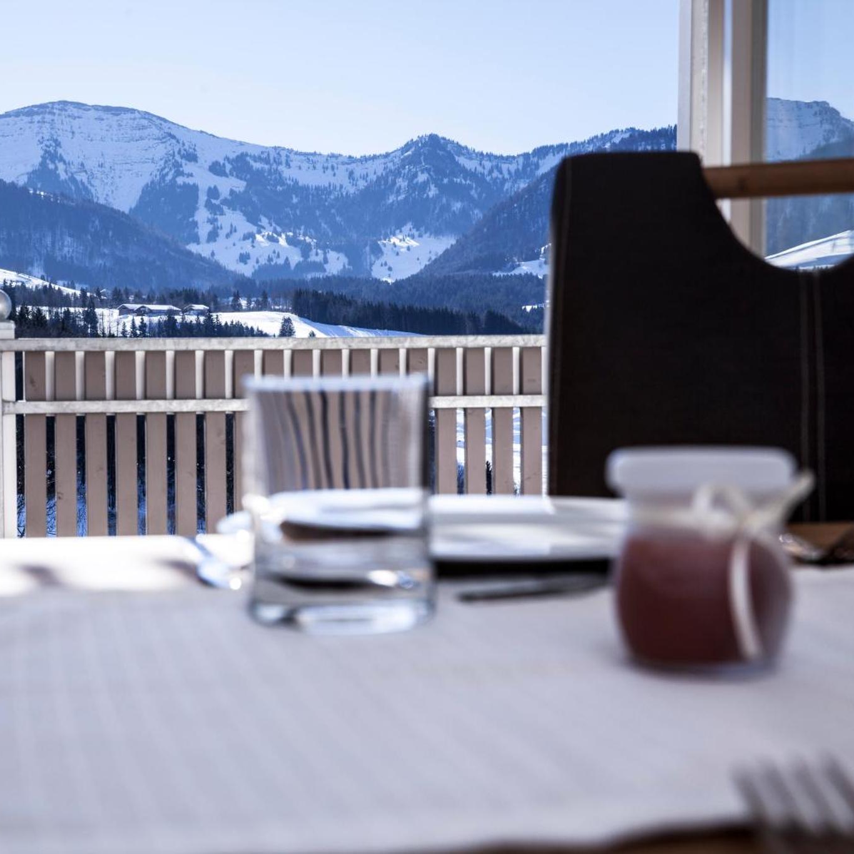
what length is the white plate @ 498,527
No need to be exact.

0.25 m

